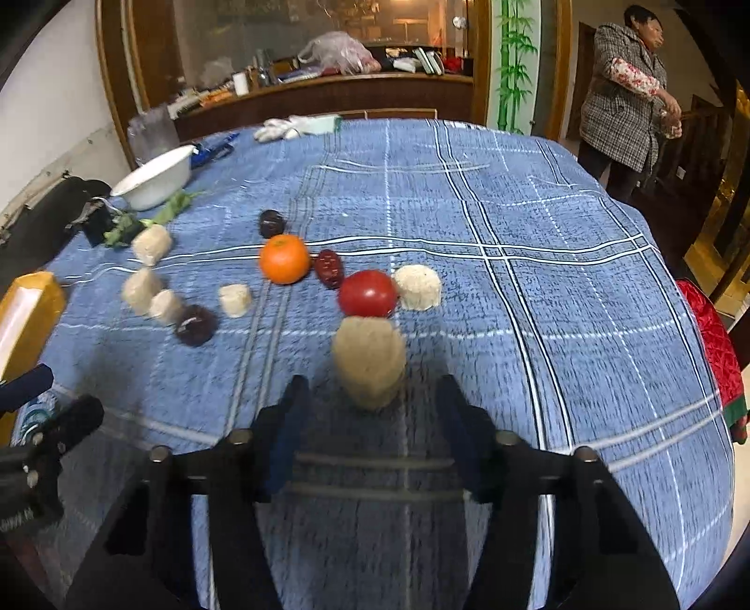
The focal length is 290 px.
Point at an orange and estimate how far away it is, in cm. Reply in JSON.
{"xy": [285, 257], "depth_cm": 16.8}
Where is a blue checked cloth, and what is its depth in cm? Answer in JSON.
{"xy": [563, 327], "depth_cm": 14.4}
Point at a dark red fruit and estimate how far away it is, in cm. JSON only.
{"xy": [368, 293], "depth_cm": 14.4}
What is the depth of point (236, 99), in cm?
61.4
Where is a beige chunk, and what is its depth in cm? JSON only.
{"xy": [368, 348], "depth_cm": 11.2}
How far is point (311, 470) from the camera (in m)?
0.107
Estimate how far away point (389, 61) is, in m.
0.583
